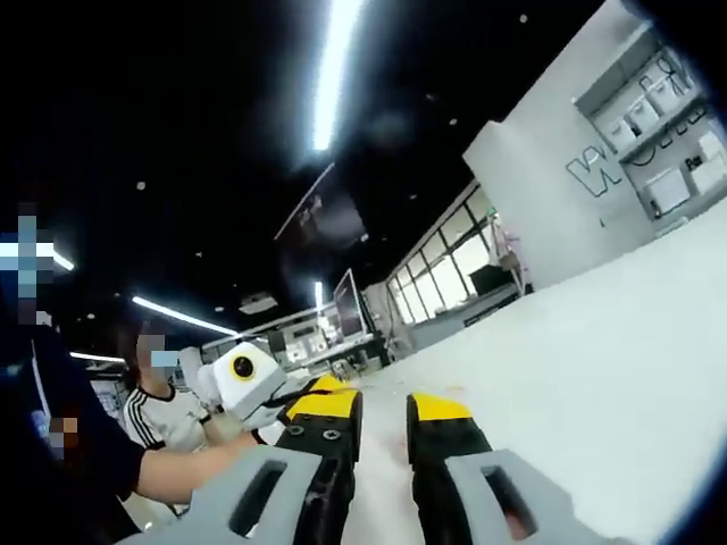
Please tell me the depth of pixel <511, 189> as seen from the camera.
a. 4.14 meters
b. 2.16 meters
b
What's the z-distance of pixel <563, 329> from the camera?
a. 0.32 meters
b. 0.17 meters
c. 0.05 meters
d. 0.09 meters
a
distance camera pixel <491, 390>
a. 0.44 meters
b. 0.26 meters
b
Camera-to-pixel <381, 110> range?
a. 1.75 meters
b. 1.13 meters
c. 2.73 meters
a
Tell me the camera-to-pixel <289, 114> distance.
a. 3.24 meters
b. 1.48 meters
b
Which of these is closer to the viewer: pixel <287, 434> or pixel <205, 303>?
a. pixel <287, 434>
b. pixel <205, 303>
a
